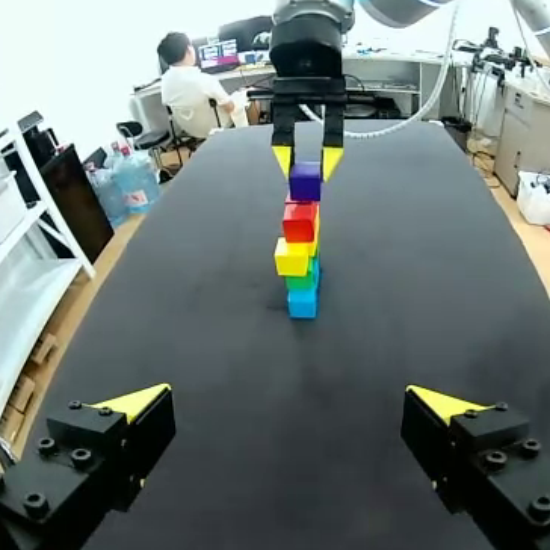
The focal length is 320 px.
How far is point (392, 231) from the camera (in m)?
0.467
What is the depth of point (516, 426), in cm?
6.2
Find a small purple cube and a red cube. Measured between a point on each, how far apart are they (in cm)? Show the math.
Small purple cube: at (307, 173), depth ≈ 30.8 cm
Red cube: at (299, 213), depth ≈ 32.7 cm
Difference in the image plane ≈ 3.9 cm
Depth difference = 32.7 - 30.8 = 1.9 cm
Distance = √(difference in the image plane² + depth difference²) = √(3.9² + 1.9²) = 4.3 cm
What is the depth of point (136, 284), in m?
0.453
